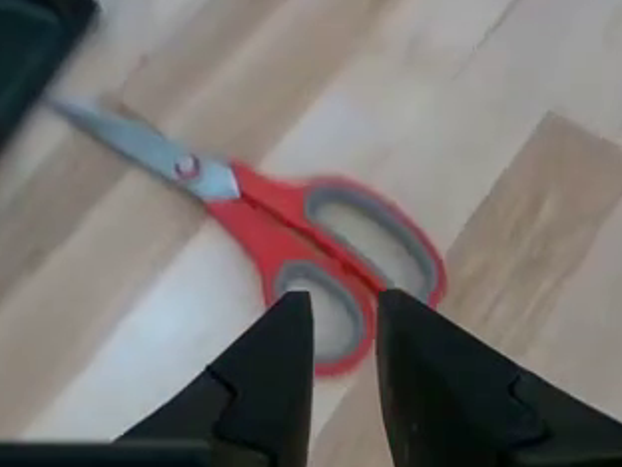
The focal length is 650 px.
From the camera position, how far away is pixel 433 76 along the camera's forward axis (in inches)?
11.92

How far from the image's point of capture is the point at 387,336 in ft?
0.303

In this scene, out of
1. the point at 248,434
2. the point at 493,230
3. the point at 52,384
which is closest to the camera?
the point at 248,434

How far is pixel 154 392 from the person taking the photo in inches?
9.84

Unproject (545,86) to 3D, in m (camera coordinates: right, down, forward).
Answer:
(0.109, -0.068, 0.301)

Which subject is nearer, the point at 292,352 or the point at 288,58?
the point at 292,352

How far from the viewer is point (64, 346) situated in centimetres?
25.5

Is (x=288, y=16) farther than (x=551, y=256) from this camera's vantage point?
Yes

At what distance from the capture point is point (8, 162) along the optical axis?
284 mm

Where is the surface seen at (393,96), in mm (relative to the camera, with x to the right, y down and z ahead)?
(38, -63, 299)

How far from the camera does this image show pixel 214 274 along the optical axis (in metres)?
0.267

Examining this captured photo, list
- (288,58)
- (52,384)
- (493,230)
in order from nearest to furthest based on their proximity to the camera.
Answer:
(52,384) → (493,230) → (288,58)

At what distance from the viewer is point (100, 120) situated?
291 mm

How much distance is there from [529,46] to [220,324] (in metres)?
0.195

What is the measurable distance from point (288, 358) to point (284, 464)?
1.8 centimetres

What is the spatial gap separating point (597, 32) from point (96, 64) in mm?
242

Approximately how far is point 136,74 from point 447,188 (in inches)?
6.06

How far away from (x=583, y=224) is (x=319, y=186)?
0.112m

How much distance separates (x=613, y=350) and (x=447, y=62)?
14.5cm

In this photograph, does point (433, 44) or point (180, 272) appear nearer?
point (180, 272)

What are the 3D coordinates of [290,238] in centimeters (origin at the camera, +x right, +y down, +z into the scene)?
(-0.9, 0.2, 27.1)

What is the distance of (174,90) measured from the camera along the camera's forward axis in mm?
299

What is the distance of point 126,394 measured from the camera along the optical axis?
249 millimetres
